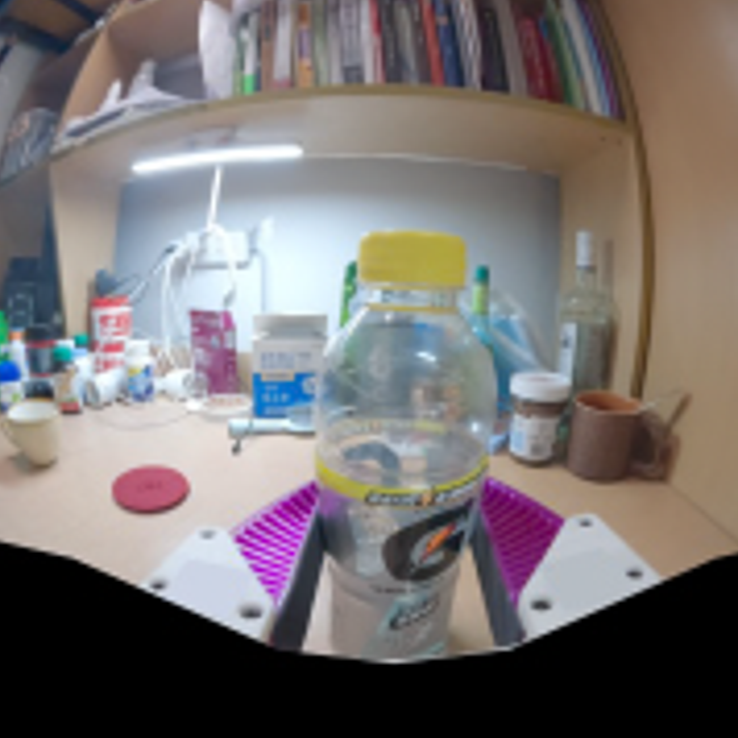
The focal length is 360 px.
* **the dark-lidded jar located at x=541, y=412 vs the point at x=362, y=350 nearer camera:** The point at x=362, y=350.
* **the red coaster located at x=151, y=491 to the dark-lidded jar located at x=541, y=412 straight line:** 45.9 centimetres.
* **front-most of the red coaster located at x=151, y=491, the point at x=159, y=304:** The red coaster located at x=151, y=491.
* **distance from camera to the brown mug located at x=607, y=433:** 36.0 centimetres.
* **the point at x=653, y=487 depth estimate:** 33.2 centimetres.
* **camera depth of the point at x=520, y=213:** 69.3 centimetres.
* **depth reading for the point at x=205, y=383:** 63.3 centimetres.
